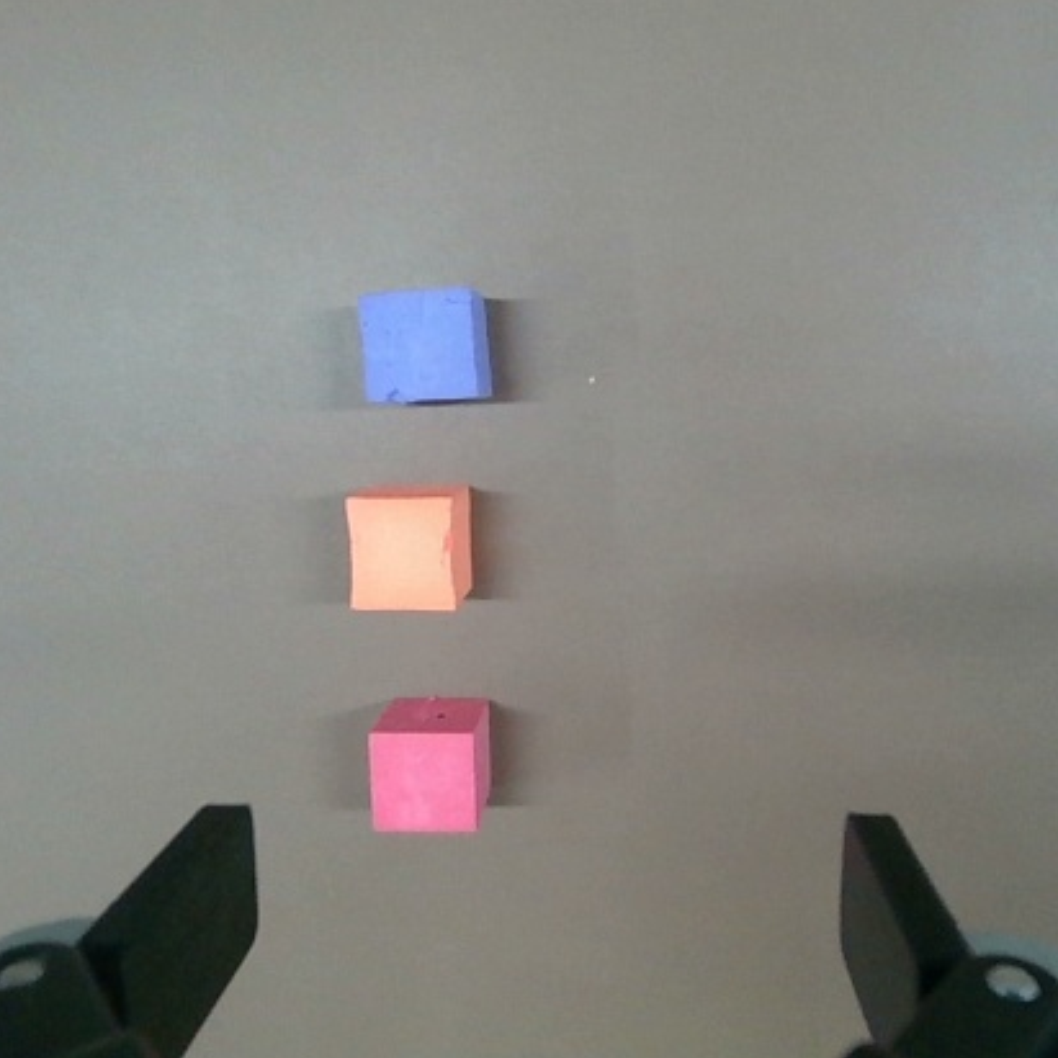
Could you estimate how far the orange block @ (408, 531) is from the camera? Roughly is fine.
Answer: 55 cm
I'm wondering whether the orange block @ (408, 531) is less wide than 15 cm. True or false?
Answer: True
